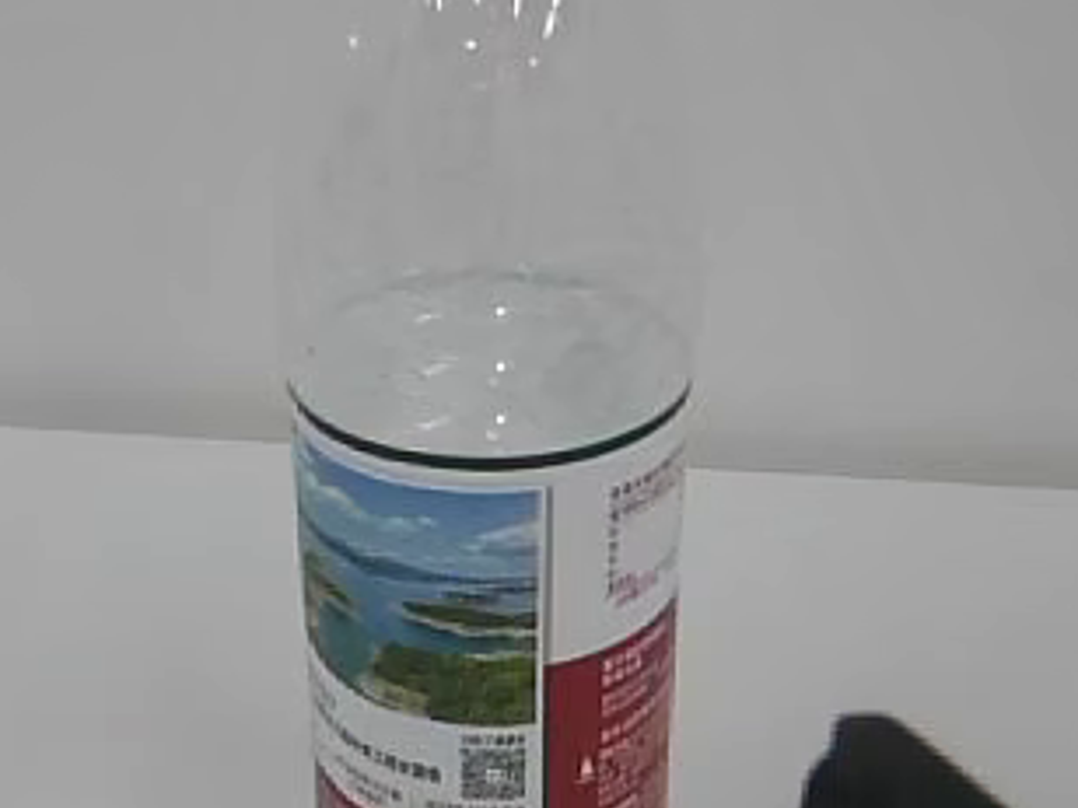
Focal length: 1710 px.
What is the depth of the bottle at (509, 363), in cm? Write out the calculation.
Physical size: about 5.9 cm
Edge pixels: (285, 363), (687, 363)
Size in the image = 687 - 285 = 402 px
Depth = focal length * physical size / size in the image = 1710 * 5.9 / 402 = 25.1 cm
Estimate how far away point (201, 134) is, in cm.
47.3
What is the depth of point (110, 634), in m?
0.420
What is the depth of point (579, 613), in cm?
25.5
